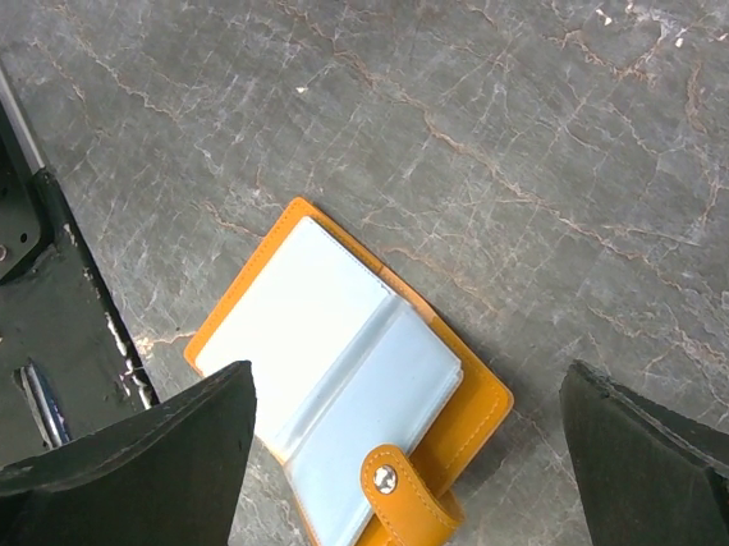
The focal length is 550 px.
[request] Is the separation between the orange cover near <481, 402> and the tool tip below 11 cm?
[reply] yes
